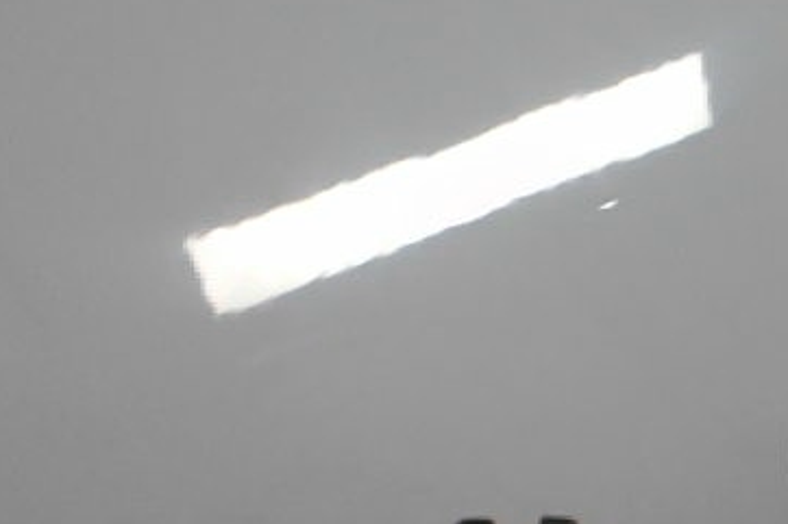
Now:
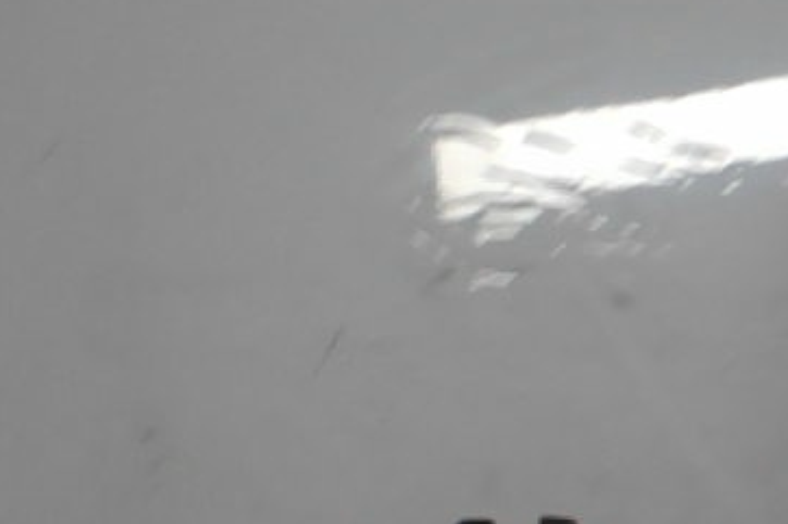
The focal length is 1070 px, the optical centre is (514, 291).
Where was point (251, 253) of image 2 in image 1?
out of view
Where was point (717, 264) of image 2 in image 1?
out of view
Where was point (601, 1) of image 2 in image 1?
[267, 348]
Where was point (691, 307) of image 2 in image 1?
out of view
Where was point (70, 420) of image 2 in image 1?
out of view
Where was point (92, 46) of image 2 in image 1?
out of view
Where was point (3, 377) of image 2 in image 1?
out of view
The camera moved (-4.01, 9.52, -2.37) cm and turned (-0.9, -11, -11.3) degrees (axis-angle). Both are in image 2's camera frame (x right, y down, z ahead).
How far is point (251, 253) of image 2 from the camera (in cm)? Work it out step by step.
Match in image 1: out of view, so can't triangulate
Depth ≈ 30.0 cm
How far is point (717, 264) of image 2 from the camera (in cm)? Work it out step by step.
Match in image 1: out of view, so can't triangulate
Depth ≈ 30.8 cm
